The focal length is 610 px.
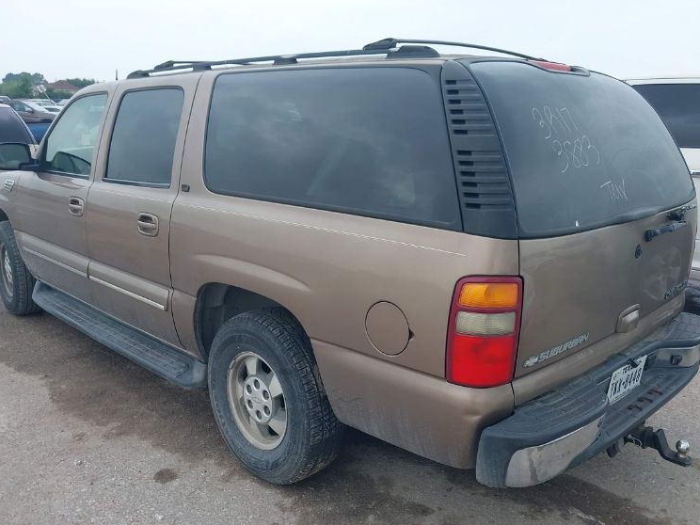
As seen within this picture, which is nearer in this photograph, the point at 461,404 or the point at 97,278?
the point at 461,404

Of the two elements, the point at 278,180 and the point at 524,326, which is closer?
the point at 524,326

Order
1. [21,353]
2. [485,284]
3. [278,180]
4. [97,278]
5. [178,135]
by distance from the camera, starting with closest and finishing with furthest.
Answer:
[485,284], [278,180], [178,135], [97,278], [21,353]

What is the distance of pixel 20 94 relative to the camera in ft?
148

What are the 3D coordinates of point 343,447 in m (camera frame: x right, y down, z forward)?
(-0.03, 0.95, 3.15)

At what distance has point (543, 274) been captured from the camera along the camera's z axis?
79.6 inches

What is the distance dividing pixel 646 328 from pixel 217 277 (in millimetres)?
1919

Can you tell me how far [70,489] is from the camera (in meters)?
2.80

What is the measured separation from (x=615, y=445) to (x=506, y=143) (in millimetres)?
1396

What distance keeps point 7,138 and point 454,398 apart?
7.09 m

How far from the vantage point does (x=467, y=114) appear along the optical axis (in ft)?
6.69

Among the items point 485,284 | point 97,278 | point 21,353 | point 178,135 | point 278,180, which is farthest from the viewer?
point 21,353

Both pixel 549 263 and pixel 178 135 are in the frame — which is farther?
pixel 178 135

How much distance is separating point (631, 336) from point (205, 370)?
2.01m

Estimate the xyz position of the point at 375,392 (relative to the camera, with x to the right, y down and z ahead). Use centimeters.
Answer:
(9, 47, 223)

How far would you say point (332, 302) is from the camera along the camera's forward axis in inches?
90.4

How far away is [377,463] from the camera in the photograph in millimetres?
3005

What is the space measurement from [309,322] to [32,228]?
289cm

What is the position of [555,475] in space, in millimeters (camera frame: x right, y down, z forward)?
(703, 728, 2081)

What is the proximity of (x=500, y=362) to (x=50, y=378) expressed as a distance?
3.13 m

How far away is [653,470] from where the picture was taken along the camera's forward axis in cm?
293

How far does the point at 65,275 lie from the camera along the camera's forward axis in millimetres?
4068

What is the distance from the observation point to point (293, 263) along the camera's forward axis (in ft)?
7.97
